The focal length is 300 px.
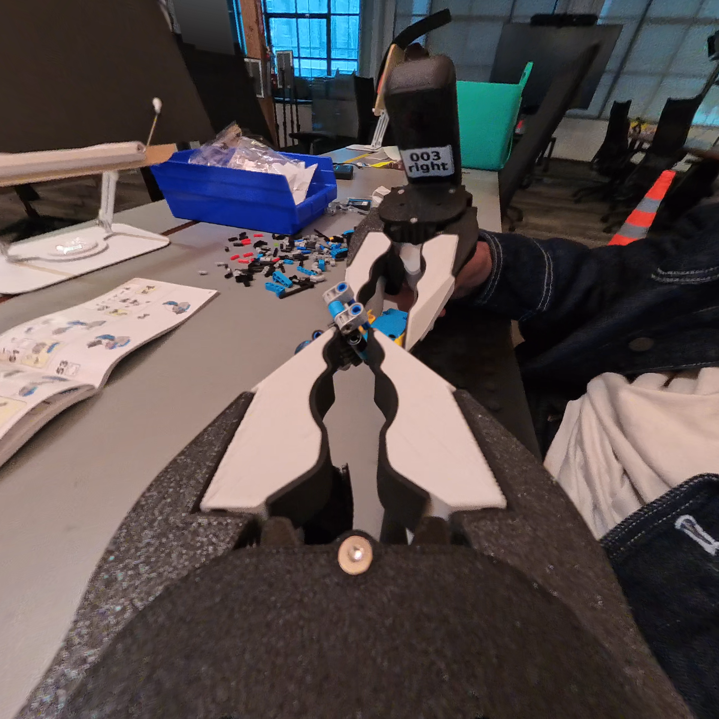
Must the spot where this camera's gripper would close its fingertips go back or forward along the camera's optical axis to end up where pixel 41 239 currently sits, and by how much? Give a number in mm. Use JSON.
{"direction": "forward", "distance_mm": 339}

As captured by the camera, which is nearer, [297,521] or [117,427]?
[297,521]

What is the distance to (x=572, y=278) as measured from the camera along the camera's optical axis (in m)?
0.31

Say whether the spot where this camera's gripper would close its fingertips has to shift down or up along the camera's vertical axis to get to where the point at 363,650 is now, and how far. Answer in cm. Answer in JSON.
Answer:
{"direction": "down", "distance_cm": 5.4}

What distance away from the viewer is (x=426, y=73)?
18.2 cm

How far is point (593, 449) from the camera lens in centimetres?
25.6

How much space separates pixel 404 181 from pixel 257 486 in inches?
44.24

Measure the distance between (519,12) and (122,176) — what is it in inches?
239.58

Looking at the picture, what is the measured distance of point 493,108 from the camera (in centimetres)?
110.5

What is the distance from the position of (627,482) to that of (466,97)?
1.39m

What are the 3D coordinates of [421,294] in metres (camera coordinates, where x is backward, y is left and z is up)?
(-0.204, -0.042, 0.044)

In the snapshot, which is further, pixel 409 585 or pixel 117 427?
pixel 117 427

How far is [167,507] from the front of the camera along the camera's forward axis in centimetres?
6.2

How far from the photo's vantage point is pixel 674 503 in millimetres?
176

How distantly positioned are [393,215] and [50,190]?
13.225 ft

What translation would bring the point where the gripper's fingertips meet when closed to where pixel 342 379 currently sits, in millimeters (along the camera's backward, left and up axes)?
(-137, 16, -34)

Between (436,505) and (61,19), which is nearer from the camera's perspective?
(436,505)

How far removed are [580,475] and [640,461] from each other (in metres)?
0.04

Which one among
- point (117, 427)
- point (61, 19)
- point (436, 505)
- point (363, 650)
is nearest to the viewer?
point (363, 650)

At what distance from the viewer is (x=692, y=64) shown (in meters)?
4.20

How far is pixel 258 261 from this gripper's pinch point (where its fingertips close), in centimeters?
37.8

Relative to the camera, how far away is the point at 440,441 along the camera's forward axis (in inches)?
3.05

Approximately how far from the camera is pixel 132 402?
0.26 meters

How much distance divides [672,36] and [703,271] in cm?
714.7

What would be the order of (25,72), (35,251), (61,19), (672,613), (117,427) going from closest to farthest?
(672,613), (117,427), (25,72), (61,19), (35,251)

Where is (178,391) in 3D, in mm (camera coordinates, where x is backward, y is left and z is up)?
(-268, 161, -28)

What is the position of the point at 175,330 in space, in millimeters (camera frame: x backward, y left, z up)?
(-333, 204, 32)
